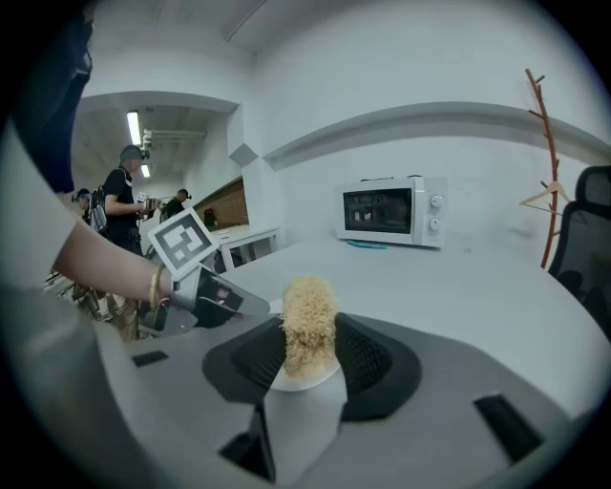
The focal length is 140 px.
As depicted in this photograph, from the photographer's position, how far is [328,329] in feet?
0.324

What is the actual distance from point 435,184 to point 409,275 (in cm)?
31.8

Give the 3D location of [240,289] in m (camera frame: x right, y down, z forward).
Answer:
(-0.095, 0.064, 0.183)

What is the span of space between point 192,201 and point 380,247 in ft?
16.946

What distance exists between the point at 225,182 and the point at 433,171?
2.576 m

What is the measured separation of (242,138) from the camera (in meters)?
1.173

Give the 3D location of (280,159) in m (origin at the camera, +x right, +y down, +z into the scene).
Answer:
(-0.303, -0.880, 1.370)

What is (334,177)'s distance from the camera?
3.570 feet

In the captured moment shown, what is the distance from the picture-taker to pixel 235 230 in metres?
1.340

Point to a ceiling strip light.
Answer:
[133,125]

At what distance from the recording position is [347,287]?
0.305m

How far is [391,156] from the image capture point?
0.798 m

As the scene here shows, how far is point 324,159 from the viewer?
1099mm

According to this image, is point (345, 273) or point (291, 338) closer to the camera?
point (291, 338)

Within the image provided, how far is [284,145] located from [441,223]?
1.280 meters

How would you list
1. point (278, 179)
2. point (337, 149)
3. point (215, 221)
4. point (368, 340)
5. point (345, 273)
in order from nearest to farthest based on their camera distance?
point (368, 340) < point (345, 273) < point (337, 149) < point (278, 179) < point (215, 221)

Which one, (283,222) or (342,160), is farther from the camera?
(283,222)

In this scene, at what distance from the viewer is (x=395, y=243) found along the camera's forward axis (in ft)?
1.647
